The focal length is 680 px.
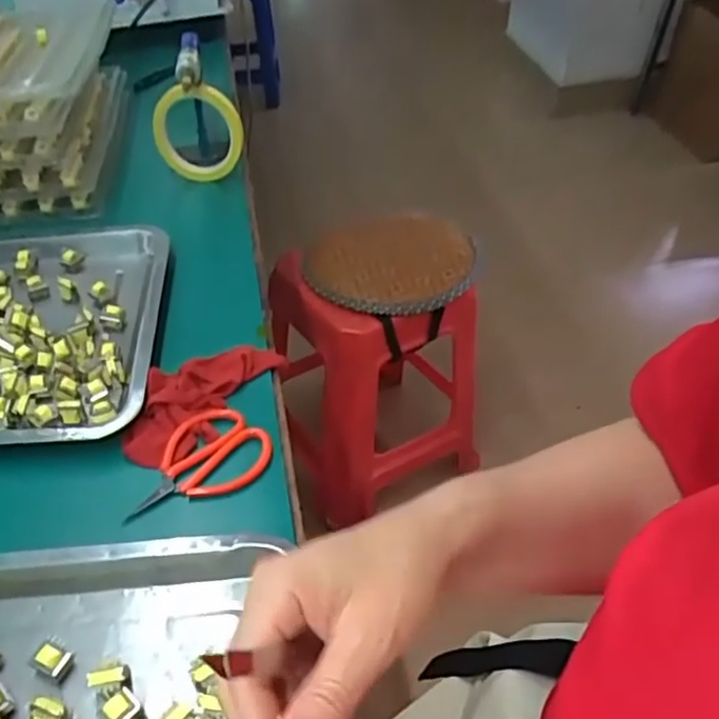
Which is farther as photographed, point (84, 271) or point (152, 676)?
point (84, 271)

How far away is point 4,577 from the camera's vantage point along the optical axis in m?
0.374

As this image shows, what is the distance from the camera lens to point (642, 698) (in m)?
0.222

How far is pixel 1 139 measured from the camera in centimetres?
66.3

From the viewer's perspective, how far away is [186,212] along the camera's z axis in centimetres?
80.0

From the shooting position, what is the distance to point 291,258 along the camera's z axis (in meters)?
1.138

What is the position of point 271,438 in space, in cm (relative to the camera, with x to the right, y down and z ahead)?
(-6.8, 5.9, 49.1)

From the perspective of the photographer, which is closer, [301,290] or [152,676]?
[152,676]

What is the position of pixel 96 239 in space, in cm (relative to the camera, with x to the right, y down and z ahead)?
(-26.6, -11.7, 66.4)

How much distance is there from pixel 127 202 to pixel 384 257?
468mm

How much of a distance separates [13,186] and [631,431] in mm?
638

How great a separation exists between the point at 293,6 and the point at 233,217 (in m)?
2.163

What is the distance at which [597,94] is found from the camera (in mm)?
2411

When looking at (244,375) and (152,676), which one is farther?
(244,375)

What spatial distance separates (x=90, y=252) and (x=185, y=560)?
391mm

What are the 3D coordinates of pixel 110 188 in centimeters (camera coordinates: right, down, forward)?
(-27.9, -18.4, 74.4)

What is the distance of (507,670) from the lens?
456mm

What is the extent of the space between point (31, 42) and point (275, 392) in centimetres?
57.1

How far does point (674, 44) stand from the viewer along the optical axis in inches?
85.13

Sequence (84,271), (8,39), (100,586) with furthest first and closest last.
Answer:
1. (8,39)
2. (84,271)
3. (100,586)

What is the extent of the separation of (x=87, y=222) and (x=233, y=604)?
49.3 cm

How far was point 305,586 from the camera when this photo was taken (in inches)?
10.33

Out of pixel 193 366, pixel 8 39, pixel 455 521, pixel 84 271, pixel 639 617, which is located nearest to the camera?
pixel 639 617
